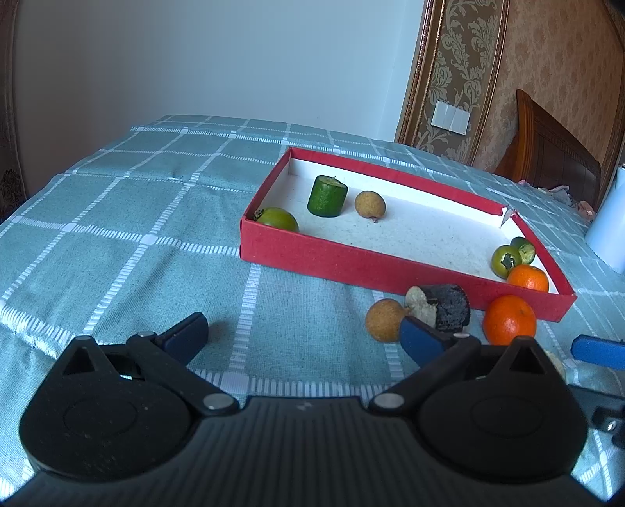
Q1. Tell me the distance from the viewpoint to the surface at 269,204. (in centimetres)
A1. 26.4 cm

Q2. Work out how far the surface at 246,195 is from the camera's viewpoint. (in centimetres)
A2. 29.0 cm

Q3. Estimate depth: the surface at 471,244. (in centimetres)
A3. 29.0 cm

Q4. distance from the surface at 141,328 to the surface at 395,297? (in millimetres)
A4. 169 mm

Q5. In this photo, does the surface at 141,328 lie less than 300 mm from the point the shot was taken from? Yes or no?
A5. yes

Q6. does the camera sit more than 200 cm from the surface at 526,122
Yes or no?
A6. no

